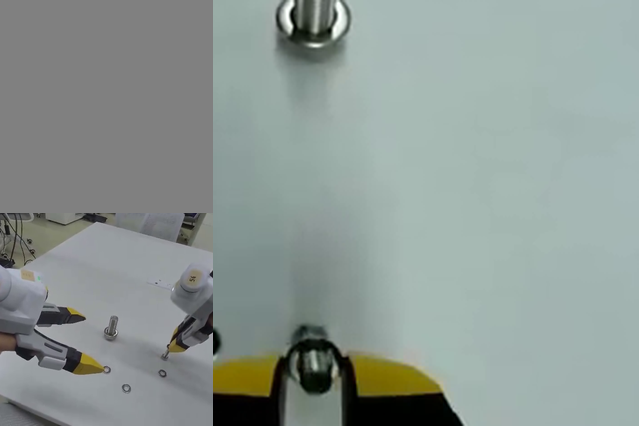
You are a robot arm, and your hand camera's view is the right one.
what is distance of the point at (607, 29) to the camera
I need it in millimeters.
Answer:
Seen from the camera, the point at (607, 29) lies at a depth of 251 mm.
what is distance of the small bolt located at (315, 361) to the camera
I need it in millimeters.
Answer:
Seen from the camera, the small bolt located at (315, 361) lies at a depth of 115 mm.
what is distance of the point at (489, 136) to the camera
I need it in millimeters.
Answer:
Seen from the camera, the point at (489, 136) lies at a depth of 197 mm.
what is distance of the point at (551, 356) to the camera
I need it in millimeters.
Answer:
Seen from the camera, the point at (551, 356) lies at a depth of 193 mm.
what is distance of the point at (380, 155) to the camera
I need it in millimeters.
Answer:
Seen from the camera, the point at (380, 155) lies at a depth of 176 mm.
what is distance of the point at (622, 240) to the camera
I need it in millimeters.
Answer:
Seen from the camera, the point at (622, 240) lies at a depth of 221 mm.
